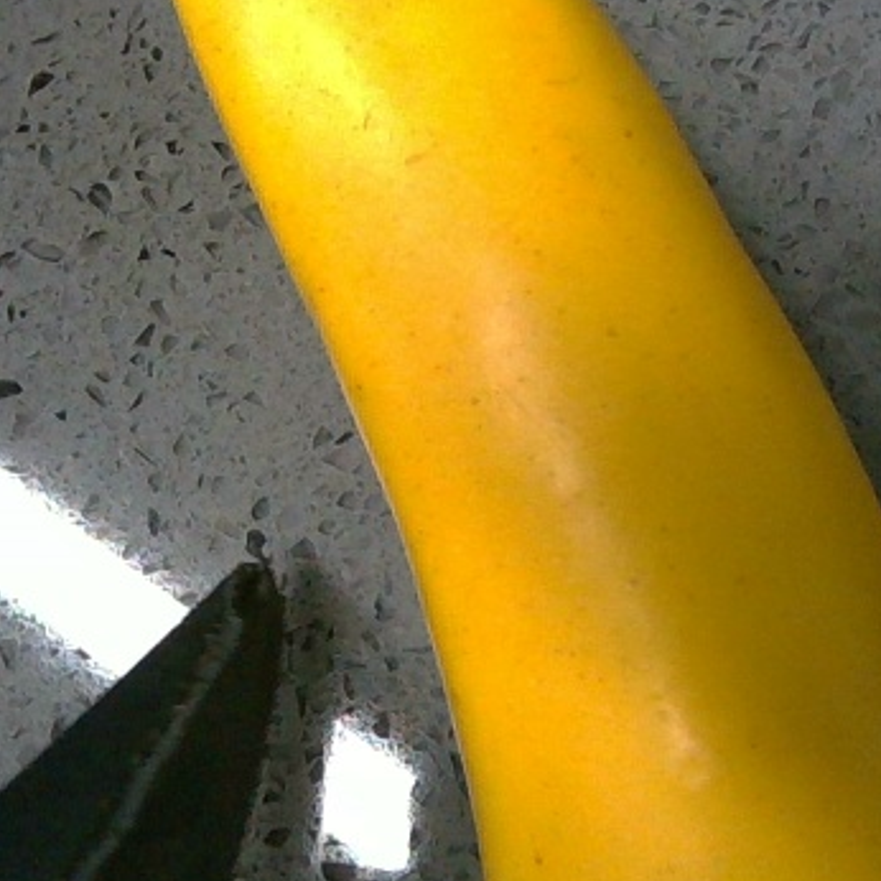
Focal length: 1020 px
<question>Robot, how far are your fingertips from the long yellow banana at 709,739? In mm, please. Roughly is fine.</question>
<answer>approximately 33 millimeters</answer>
